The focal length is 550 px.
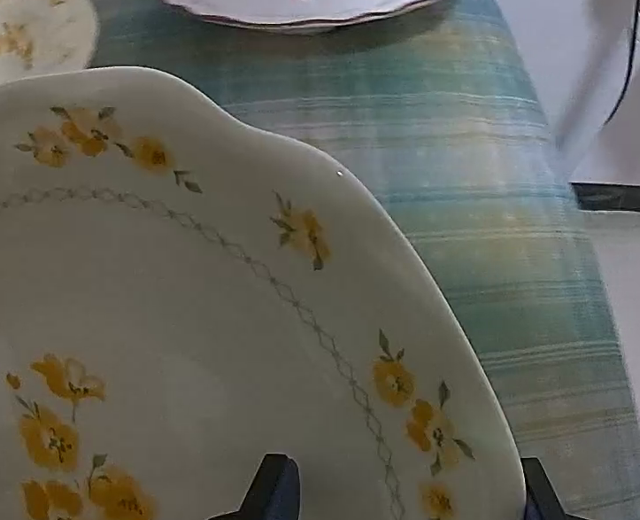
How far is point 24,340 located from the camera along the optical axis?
5.08 inches

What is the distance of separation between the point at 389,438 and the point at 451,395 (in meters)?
0.020

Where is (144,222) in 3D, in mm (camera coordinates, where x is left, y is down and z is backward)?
(40, -9, -119)

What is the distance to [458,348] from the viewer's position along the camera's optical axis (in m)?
0.094

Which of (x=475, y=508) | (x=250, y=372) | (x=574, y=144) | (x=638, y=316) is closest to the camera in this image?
(x=475, y=508)

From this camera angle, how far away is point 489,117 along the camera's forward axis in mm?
239

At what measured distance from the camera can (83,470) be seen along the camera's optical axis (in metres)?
0.128

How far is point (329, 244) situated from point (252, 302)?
0.024 metres

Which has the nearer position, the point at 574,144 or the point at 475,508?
the point at 475,508

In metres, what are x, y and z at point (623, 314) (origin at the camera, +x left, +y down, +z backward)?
(-0.603, 0.098, -0.967)

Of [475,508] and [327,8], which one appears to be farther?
[327,8]

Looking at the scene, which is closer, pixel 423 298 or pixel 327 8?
pixel 423 298

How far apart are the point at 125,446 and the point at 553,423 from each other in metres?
0.136

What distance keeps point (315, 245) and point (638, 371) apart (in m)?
1.032

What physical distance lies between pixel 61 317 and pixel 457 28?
246mm

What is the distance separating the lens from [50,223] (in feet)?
0.398

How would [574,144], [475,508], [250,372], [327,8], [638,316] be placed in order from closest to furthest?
[475,508] → [250,372] → [327,8] → [574,144] → [638,316]

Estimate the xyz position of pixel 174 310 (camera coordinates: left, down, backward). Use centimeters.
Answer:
(3.4, 1.1, -12.4)

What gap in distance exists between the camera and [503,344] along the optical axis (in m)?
0.183

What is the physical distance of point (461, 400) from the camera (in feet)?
0.310

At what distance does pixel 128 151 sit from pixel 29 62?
0.205 metres

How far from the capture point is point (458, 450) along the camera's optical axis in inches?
3.80

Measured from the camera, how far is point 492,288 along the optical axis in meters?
0.194
